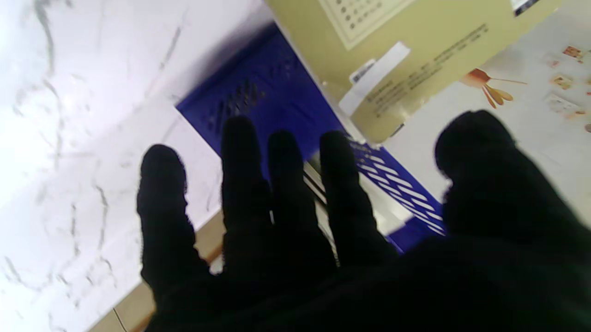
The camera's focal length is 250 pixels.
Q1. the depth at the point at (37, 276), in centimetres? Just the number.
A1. 23.2

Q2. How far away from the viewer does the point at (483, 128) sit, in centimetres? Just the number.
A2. 7.4

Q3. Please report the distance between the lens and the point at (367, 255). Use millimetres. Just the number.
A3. 87

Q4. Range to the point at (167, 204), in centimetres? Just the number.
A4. 9.0

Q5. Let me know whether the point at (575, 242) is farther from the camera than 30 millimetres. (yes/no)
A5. yes

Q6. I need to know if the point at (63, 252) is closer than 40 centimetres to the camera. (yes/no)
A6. yes

